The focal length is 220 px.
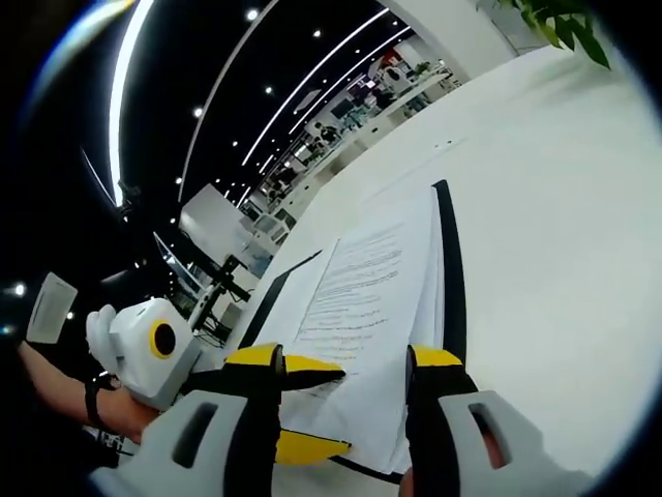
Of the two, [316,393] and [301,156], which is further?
[301,156]

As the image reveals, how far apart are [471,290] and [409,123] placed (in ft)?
2.629

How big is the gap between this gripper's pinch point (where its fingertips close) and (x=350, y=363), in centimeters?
4.7

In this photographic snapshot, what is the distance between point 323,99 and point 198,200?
420.3cm

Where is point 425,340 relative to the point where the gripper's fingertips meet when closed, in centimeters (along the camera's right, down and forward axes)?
(5.3, -0.5, 0.3)

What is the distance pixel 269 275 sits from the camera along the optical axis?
67.1 centimetres

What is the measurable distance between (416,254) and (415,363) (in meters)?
0.131

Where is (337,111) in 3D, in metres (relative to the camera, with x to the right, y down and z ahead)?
(-0.038, -3.570, 4.664)

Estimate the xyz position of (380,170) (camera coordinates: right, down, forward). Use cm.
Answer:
(10.7, -21.8, 53.7)

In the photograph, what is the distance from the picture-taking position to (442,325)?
0.133 m

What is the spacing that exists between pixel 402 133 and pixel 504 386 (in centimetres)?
78.5

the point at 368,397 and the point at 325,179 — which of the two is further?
the point at 325,179

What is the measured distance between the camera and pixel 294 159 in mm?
5171

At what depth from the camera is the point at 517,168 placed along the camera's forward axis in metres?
0.161

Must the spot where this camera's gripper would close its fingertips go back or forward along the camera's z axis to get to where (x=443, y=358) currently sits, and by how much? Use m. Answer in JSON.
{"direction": "back", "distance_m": 0.041}

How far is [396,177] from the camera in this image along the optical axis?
40.9cm

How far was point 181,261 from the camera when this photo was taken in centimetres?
51.3

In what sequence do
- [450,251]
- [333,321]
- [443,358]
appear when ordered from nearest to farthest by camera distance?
[443,358] < [450,251] < [333,321]

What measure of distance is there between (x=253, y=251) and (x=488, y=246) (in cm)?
456.0

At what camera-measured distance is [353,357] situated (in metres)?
0.166

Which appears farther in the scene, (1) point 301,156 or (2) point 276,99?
(1) point 301,156

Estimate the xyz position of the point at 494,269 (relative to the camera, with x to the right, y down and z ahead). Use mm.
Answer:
(113, 12, 130)

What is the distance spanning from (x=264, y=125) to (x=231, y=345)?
5446mm

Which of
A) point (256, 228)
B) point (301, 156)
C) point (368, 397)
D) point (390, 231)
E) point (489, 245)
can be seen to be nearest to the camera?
point (368, 397)

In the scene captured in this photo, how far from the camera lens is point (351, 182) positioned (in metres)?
0.680

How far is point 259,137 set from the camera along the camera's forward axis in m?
4.684

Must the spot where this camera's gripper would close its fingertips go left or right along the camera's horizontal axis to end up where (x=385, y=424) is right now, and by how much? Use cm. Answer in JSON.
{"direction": "right", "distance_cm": 2.4}
